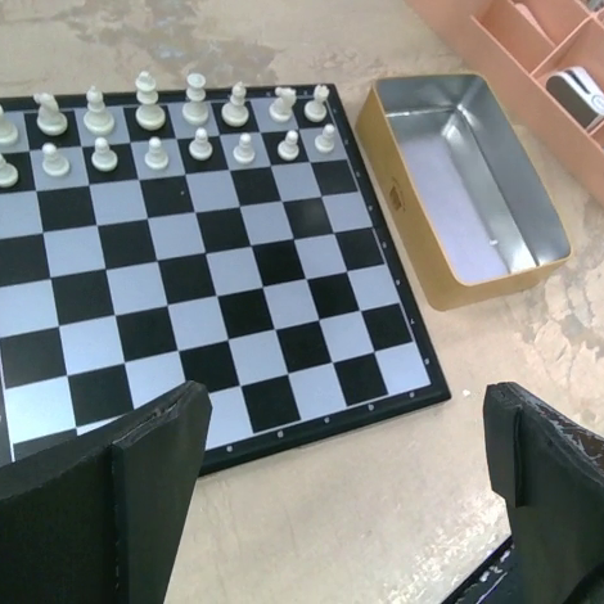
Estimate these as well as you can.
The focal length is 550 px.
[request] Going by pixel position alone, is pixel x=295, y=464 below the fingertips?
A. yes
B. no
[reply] A
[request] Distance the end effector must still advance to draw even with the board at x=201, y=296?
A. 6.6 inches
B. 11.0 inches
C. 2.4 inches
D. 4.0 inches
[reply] A
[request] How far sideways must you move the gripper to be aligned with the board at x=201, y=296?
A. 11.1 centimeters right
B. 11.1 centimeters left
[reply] B
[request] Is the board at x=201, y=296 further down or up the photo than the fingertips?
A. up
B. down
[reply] A
